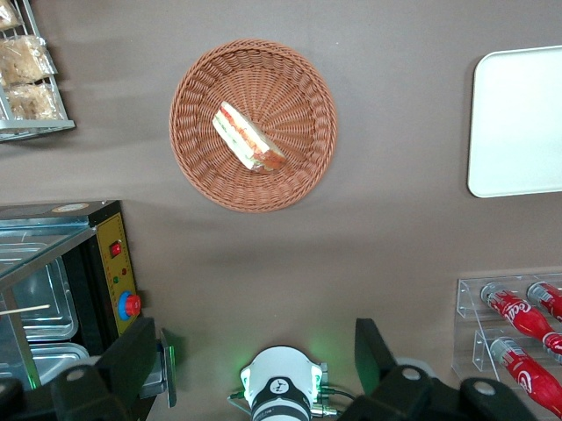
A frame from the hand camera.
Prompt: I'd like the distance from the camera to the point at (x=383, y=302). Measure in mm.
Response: 744 mm

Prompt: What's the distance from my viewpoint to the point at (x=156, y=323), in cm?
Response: 76.6 cm

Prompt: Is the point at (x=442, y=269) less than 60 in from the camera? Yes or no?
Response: Yes

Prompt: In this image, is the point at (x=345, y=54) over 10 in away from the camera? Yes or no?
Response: Yes

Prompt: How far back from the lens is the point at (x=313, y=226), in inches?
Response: 27.5 in

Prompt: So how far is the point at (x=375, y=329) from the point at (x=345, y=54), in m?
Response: 0.581 m

